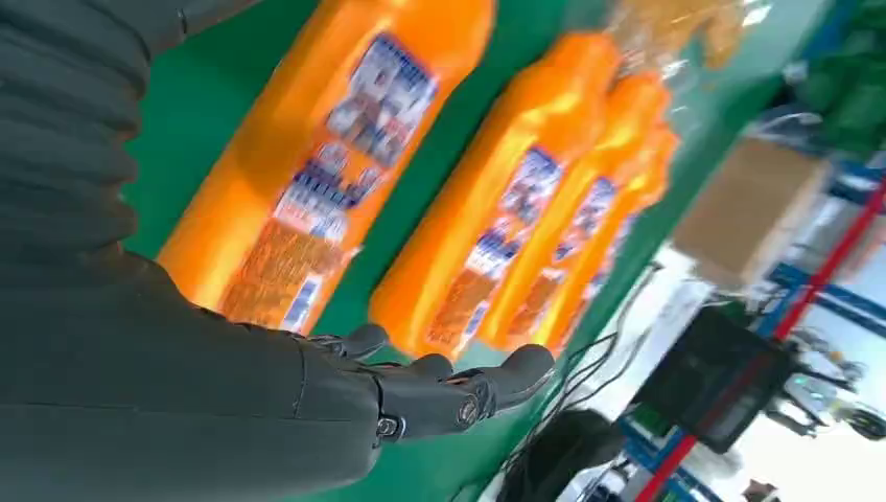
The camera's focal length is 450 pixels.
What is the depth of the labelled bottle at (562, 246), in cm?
39.1
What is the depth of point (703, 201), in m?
0.744
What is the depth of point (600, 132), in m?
0.347
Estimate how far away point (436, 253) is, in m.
0.318
